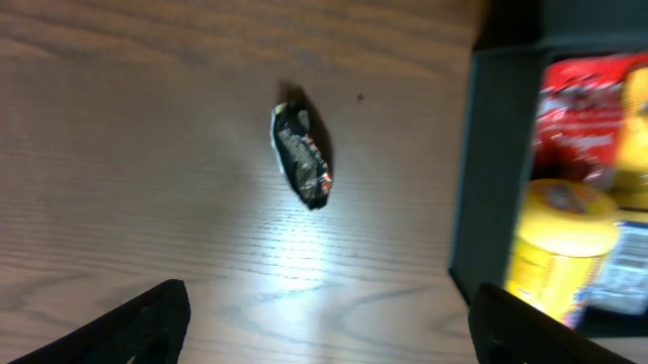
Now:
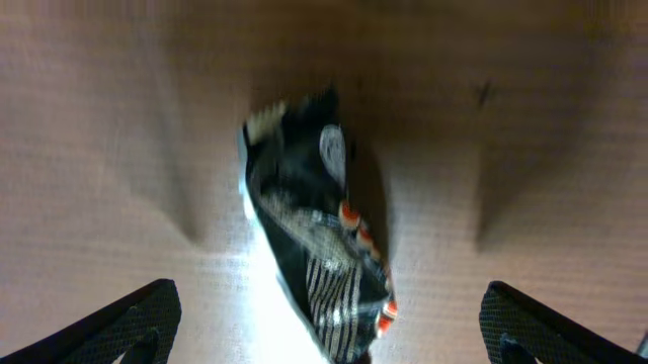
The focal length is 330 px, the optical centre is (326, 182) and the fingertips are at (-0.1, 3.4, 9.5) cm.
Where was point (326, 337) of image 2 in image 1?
[305, 194]
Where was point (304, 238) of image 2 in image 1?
[294, 150]
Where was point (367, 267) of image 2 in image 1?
[317, 160]
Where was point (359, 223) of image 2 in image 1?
[313, 140]
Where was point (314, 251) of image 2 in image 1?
[299, 157]
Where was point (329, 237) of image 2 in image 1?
[303, 148]
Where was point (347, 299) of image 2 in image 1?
[311, 177]
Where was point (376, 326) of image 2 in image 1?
[323, 185]
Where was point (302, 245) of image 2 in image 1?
[294, 155]
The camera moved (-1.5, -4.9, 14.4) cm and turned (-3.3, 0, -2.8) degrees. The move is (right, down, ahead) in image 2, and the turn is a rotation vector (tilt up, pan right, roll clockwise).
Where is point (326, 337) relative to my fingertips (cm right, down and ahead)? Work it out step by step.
Same point in image 1: (305, 194)
Lens distortion: small
With the camera's turn undone = (305, 194) rotated by (3.3, 0, 2.8) degrees = (305, 174)
Parallax in y = 174 - 337 = -163 px
Pixels from centre = 174 - 182 = -8 px
Depth = (focal length * move down - pixels from centre * move ahead) / parallax = (330 * (-4.9) - (-8) * 14.4) / (-163) = (-1617 - (-115.2)) / (-163) = -1501.8 / (-163) = 9.2 cm
Right of the camera = (x - centre x) * depth / focal length = (326 - 326) * 9.2 / 330 = 0.0 cm
Down from the camera = (y - centre y) * depth / focal length = (337 - 182) * 9.2 / 330 = 4.3 cm
Offset = (right, down, depth) - fingertips = (0.0, 4.3, 9.2) - (-0.1, 3.4, 9.5) = (0.1, 0.9, -0.3) cm
Between the fingers? yes
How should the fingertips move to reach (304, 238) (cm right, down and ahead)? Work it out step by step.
Same point in image 1: (294, 150)
Lens distortion: small
With the camera's turn undone = (294, 150) rotated by (3.3, 0, 2.8) degrees = (296, 129)
Parallax in y = 129 - 238 = -109 px
Pixels from centre = 129 - 182 = -53 px
Depth = (focal length * move down - pixels from centre * move ahead) / parallax = (330 * (-4.9) - (-53) * 14.4) / (-109) = (-1617 - (-763.2)) / (-109) = -853.8 / (-109) = 7.8 cm
Right of the camera = (x - centre x) * depth / focal length = (304 - 326) * 7.8 / 330 = -0.5 cm
Down from the camera = (y - centre y) * depth / focal length = (238 - 182) * 7.8 / 330 = 1.3 cm
Offset = (right, down, depth) - fingertips = (-0.5, 1.3, 7.8) - (-0.1, 3.4, 9.5) = (-0.4, -2.1, -1.7) cm
Between the fingers? no
